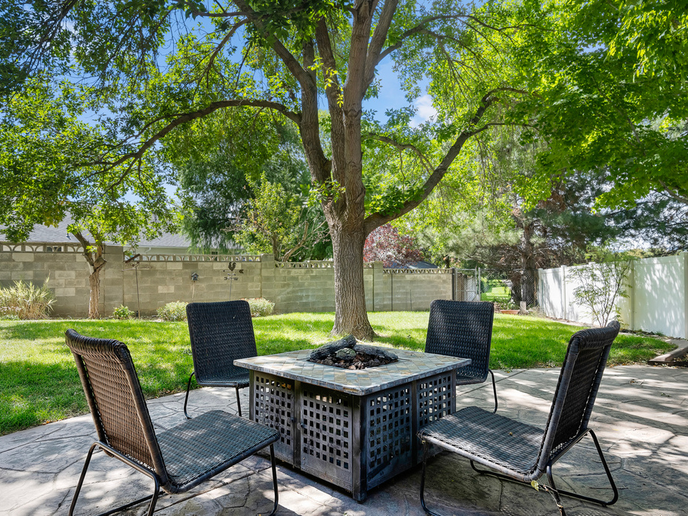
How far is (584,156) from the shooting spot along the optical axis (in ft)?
22.8

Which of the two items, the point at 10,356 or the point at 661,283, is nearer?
the point at 10,356

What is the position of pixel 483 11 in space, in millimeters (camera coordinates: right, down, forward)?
(2668, -4696, 8200)

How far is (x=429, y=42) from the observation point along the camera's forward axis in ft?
28.7

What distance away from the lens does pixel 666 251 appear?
47.3 ft

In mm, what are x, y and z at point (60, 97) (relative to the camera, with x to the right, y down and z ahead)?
(-5194, -2944, 7947)

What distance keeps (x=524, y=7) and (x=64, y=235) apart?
16.6 meters

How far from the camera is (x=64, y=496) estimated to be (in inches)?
96.4

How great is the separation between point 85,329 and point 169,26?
511 centimetres

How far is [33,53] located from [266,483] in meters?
5.98

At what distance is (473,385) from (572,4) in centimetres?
659

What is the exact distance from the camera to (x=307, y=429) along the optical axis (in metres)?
2.68

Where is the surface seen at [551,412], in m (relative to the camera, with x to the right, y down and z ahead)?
(0.94, 0.70, 1.94)

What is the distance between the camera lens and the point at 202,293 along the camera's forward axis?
11.9 metres

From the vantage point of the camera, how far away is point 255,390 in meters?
3.02

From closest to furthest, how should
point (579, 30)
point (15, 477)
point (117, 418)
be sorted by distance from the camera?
point (117, 418), point (15, 477), point (579, 30)

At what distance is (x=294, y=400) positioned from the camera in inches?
108

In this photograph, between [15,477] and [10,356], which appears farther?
[10,356]

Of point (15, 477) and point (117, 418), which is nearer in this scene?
point (117, 418)

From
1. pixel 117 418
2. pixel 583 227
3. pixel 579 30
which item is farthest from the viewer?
pixel 583 227

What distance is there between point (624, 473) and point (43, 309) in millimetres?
10867

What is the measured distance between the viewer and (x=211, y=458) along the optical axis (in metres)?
2.09

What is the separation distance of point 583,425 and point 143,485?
8.35 feet
